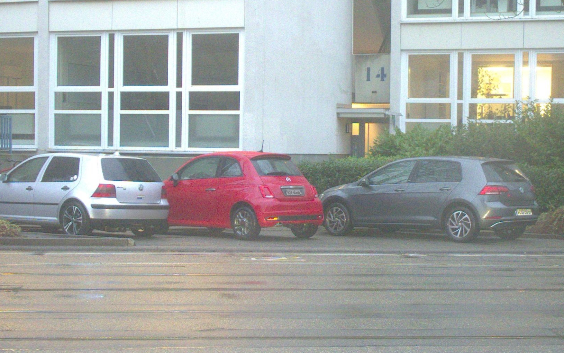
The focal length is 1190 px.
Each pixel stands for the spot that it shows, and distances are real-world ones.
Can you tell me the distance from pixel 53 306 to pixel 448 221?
10039 mm

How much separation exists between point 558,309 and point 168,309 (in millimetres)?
3862

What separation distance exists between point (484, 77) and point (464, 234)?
19235mm

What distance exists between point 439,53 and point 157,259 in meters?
18.4

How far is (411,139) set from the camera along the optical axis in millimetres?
31153

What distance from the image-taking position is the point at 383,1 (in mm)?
37377

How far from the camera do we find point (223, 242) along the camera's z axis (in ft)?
65.1

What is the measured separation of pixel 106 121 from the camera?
29389 millimetres

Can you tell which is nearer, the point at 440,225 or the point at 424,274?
the point at 424,274

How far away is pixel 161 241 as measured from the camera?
19311mm

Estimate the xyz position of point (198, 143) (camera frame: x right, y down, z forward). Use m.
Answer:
(-2.00, -0.77, 28.31)

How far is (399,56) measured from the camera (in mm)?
34457

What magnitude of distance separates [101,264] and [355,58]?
19.7 m

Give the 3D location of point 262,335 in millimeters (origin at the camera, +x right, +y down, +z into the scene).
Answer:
(-164, 1331, 10022)

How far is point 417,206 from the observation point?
67.1ft

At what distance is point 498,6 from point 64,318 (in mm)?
25129

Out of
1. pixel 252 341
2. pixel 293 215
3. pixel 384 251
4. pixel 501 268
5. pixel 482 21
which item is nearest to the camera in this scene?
pixel 252 341

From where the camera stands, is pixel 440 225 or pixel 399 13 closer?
pixel 440 225

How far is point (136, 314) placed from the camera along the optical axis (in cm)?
1100

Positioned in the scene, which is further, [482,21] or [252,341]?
[482,21]

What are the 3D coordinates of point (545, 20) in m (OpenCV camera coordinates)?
(7.14, -4.20, 32.23)

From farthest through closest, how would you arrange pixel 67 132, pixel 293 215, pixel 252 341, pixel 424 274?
1. pixel 67 132
2. pixel 293 215
3. pixel 424 274
4. pixel 252 341

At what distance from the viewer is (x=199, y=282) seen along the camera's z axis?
44.3 feet
